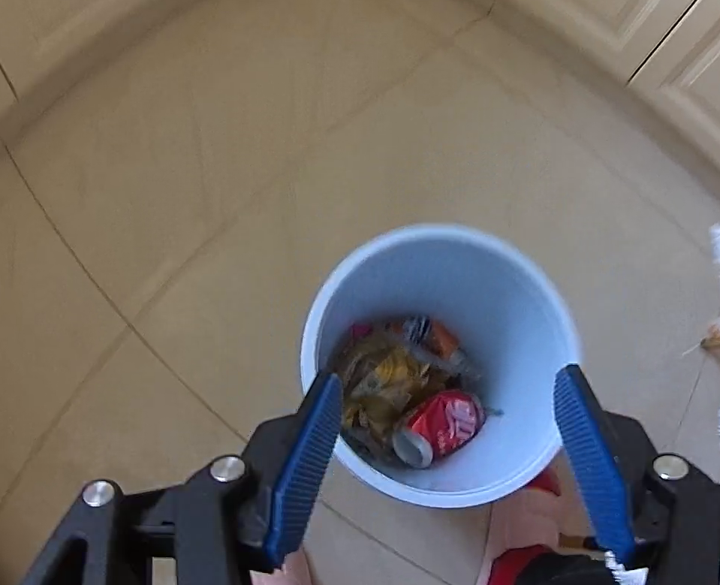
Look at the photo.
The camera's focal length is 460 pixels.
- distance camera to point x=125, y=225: 63.8 centimetres
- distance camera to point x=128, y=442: 54.8 centimetres
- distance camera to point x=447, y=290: 49.8 centimetres
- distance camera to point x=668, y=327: 68.4 centimetres
